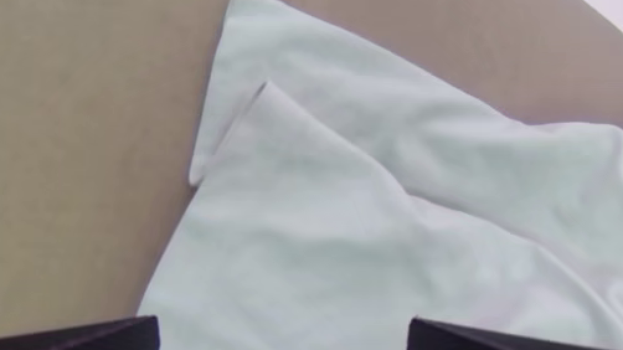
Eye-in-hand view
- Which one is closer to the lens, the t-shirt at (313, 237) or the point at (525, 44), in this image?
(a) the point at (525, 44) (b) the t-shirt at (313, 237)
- (b) the t-shirt at (313, 237)
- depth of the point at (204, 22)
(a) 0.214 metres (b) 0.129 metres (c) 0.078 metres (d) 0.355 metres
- (a) 0.214 metres
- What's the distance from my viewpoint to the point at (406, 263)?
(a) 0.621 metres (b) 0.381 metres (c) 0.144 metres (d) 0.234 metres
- (d) 0.234 metres
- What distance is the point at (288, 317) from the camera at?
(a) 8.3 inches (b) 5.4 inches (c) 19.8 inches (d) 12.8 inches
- (a) 8.3 inches
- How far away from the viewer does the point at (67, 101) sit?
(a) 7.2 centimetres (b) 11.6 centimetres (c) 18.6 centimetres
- (c) 18.6 centimetres
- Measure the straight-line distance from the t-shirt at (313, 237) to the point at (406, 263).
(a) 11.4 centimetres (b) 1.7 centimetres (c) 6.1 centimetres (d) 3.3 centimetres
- (c) 6.1 centimetres
